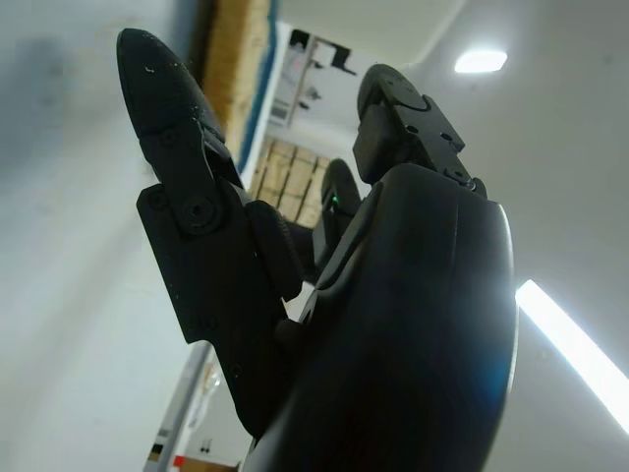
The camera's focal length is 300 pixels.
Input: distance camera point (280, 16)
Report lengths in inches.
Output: 11.9 in
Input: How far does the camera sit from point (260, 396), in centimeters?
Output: 7.1 cm
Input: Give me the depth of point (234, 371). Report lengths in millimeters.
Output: 72 mm
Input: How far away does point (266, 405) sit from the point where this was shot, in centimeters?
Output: 7.0 cm
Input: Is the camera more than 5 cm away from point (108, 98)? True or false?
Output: true
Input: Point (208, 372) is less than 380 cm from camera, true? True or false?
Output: true
